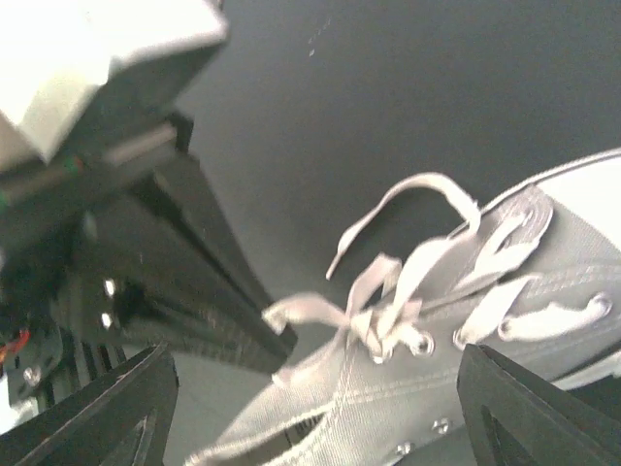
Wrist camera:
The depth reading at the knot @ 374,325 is 15 cm.
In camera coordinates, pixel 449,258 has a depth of 18 cm.
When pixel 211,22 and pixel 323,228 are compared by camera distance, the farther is pixel 323,228.
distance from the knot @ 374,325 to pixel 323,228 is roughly 13 cm
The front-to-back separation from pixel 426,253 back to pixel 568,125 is 7 cm.
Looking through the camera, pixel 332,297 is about 24 cm away.
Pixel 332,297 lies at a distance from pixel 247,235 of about 10 cm.
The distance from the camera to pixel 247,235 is 30 cm.
